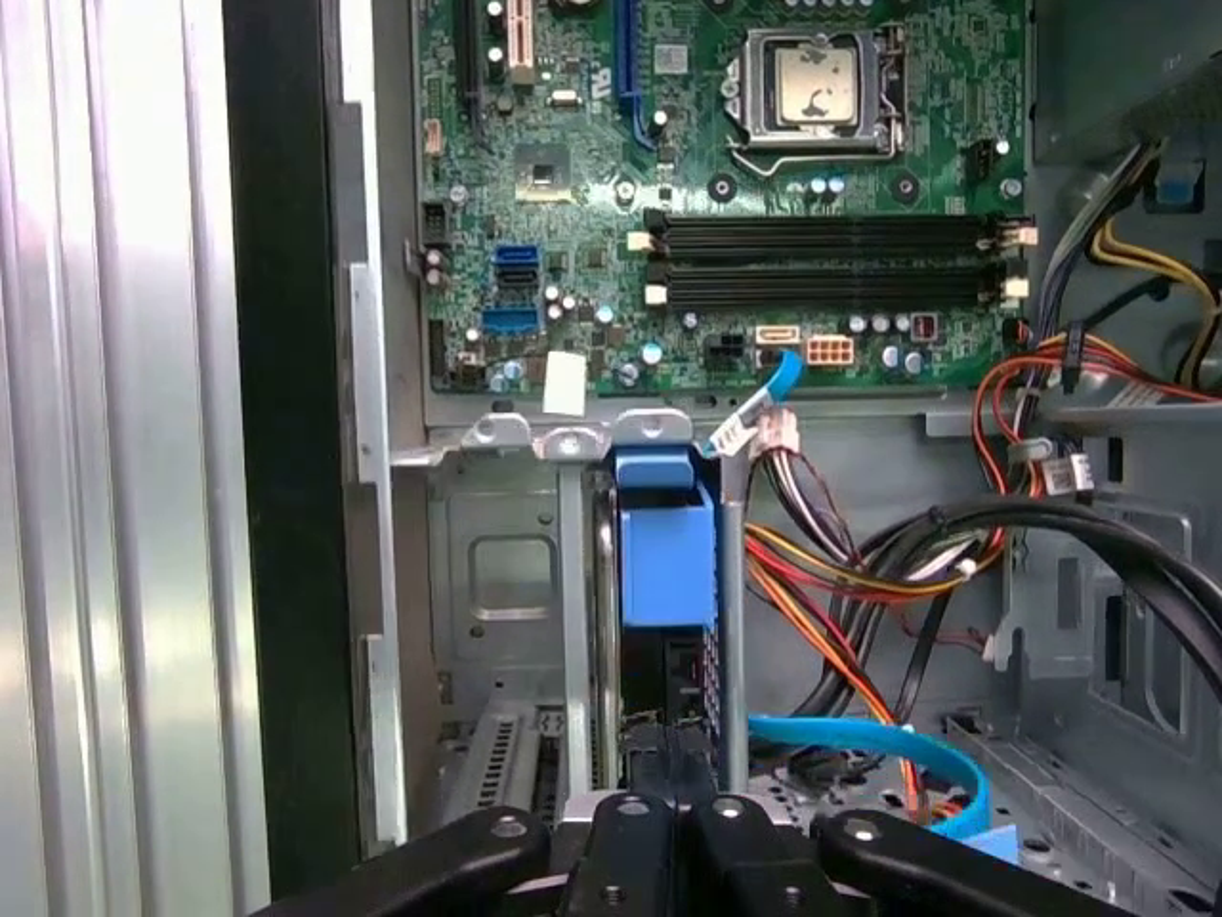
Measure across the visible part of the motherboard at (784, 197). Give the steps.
Actual size ≈ 24.3 cm
Edge pixels: (422, 197), (1022, 197)
Size in pixels = 1022 − 422 = 600 px
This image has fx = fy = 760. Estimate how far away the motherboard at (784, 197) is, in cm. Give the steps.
Depth = focal length × actual size / size in pixels = 760 × 24.3 / 600 = 30.8 cm
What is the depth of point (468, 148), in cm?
29.9
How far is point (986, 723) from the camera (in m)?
0.332
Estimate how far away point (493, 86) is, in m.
0.298
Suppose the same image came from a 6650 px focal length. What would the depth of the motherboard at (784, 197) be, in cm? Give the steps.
Depth = focal length × actual size / size in pixels = 6650 × 24.3 / 600 = 269.3 cm
